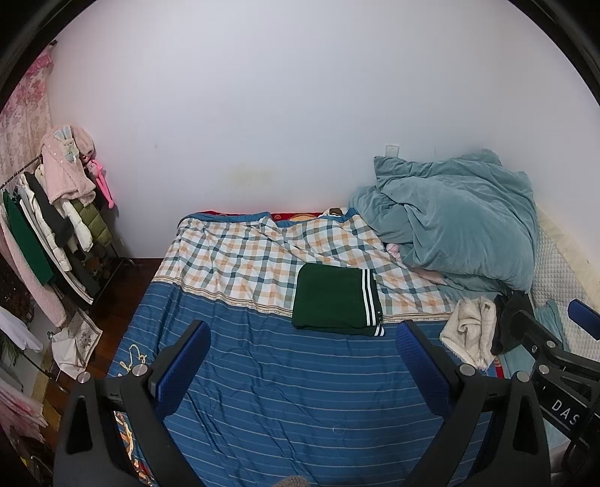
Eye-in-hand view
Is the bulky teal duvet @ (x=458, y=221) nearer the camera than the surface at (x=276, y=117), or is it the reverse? Going with the bulky teal duvet @ (x=458, y=221).
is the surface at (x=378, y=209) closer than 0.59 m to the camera No
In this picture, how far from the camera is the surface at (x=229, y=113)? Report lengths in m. Close to 1.034 m.
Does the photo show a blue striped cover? Yes
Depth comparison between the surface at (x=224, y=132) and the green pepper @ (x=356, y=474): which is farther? I don't see any green pepper in this image.
